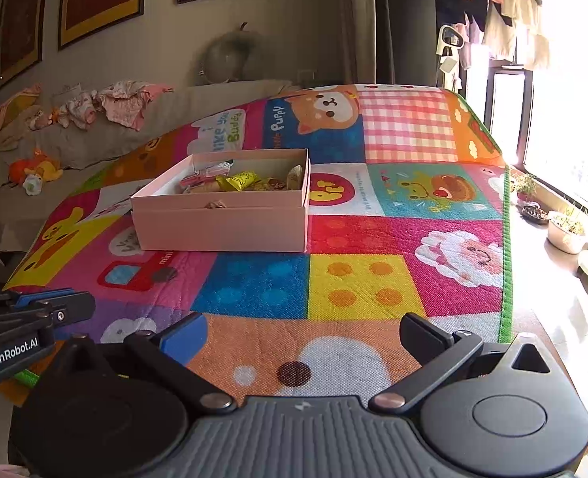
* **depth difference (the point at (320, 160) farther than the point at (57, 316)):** 42.0 cm
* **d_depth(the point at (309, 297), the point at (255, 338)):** 3.9 cm
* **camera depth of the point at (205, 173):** 39.0 cm
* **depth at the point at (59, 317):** 13.2 cm
